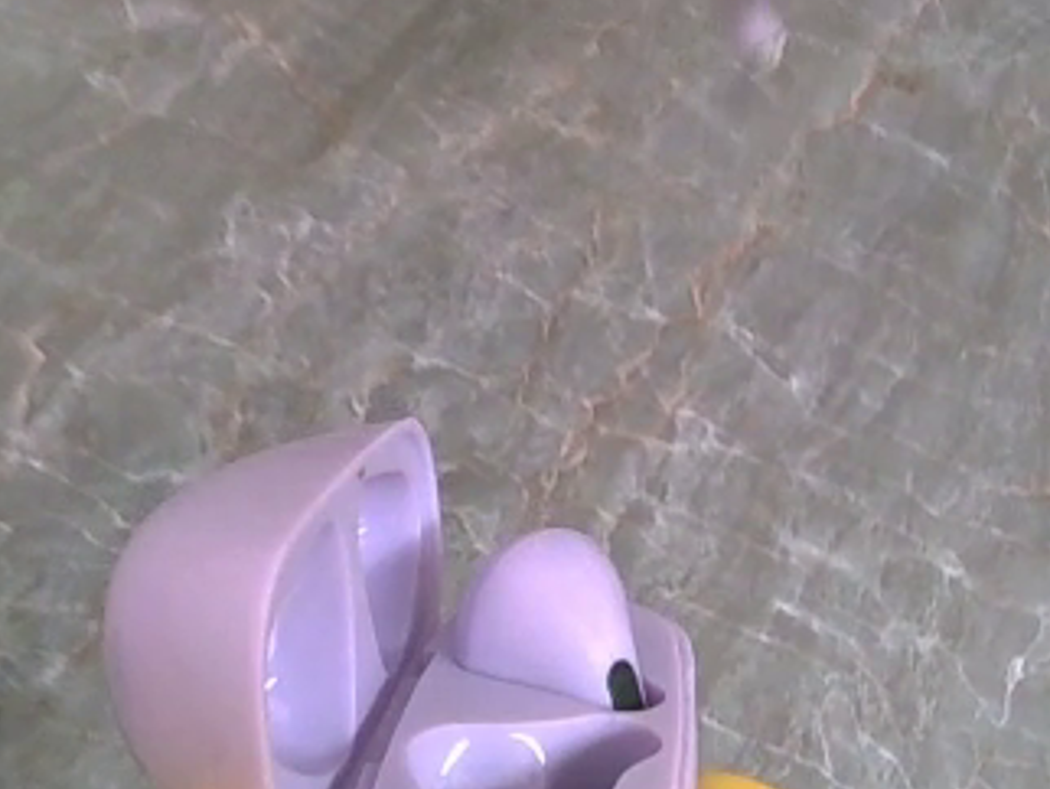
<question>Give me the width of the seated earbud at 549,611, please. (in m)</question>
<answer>0.012 m.</answer>
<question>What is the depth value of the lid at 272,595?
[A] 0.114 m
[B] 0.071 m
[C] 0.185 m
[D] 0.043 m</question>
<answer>[B] 0.071 m</answer>
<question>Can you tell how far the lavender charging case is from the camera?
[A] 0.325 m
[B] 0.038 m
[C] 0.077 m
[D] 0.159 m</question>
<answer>[C] 0.077 m</answer>
